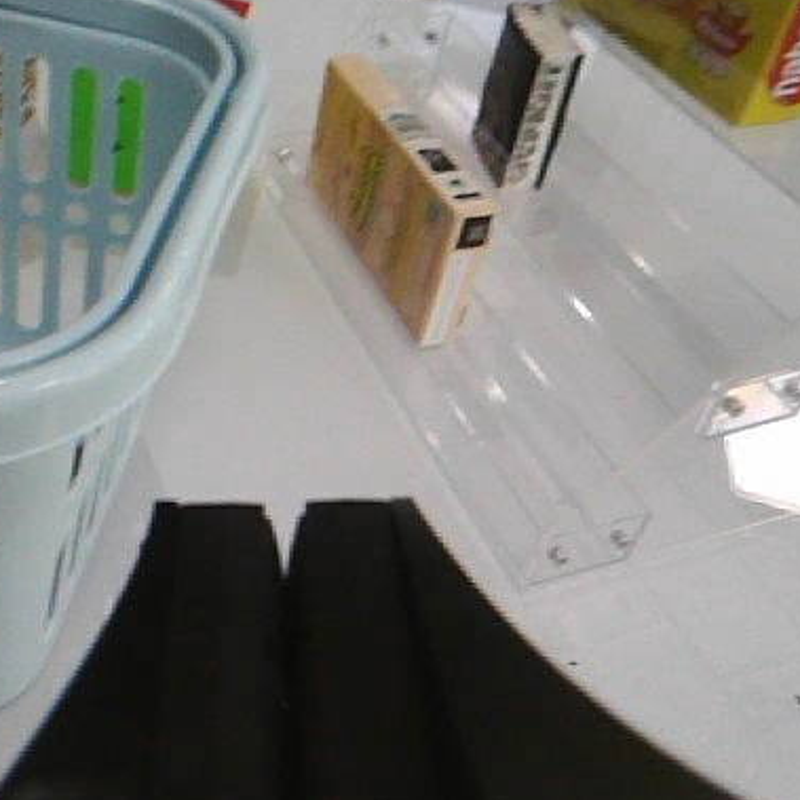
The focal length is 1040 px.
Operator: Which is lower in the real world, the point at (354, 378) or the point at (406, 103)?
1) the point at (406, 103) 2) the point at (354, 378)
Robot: 2) the point at (354, 378)
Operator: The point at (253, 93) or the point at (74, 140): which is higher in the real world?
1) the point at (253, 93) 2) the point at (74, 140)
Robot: 1) the point at (253, 93)
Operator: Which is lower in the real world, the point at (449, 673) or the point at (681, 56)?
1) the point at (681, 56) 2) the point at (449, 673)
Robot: 1) the point at (681, 56)
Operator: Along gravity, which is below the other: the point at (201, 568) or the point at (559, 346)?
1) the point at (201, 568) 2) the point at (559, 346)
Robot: 2) the point at (559, 346)
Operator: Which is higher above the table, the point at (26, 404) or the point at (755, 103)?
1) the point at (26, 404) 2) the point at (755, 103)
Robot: 1) the point at (26, 404)
